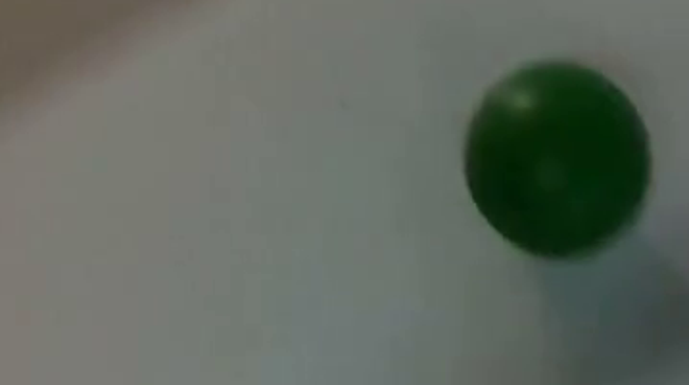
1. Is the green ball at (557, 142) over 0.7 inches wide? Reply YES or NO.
YES.
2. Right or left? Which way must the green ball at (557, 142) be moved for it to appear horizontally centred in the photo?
Left.
